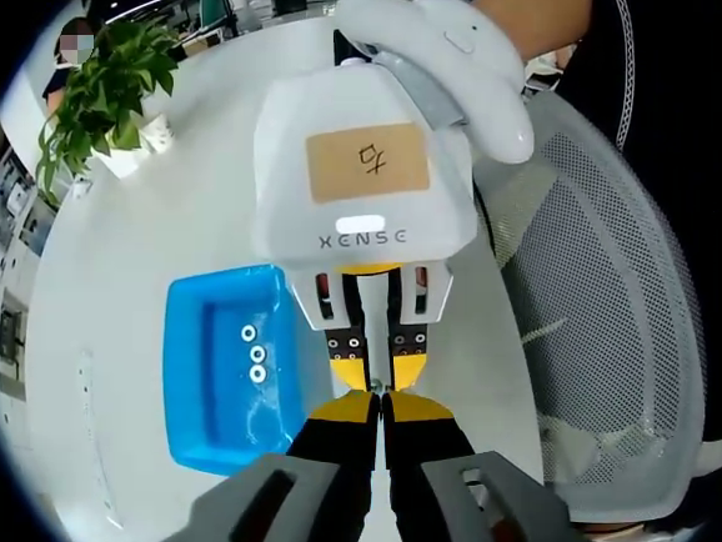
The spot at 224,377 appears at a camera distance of 8 inches.
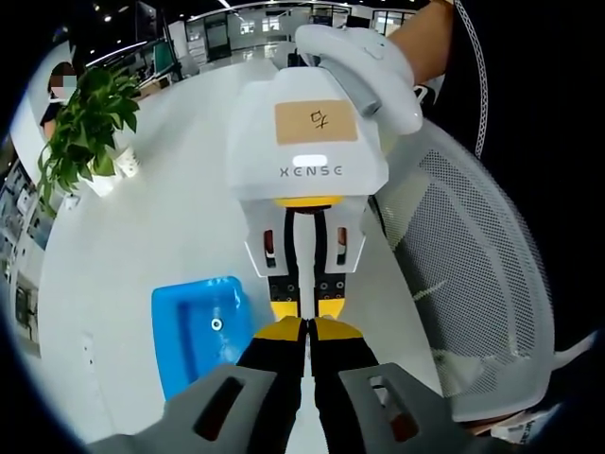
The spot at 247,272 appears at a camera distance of 10 inches.
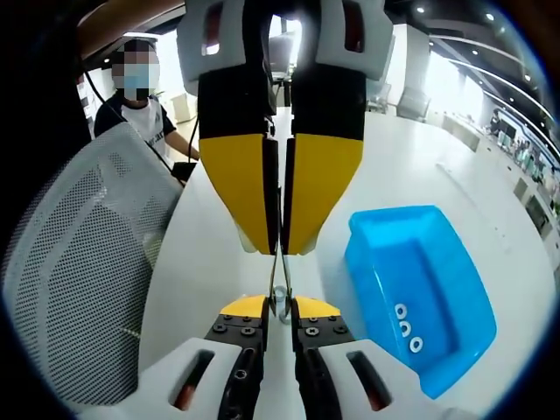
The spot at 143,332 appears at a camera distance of 4 inches.
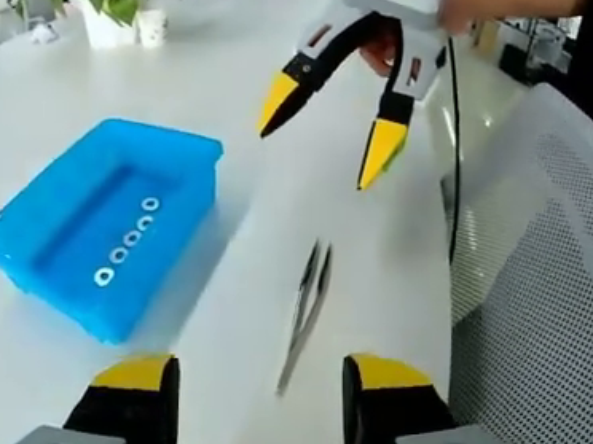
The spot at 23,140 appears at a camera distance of 12 inches.
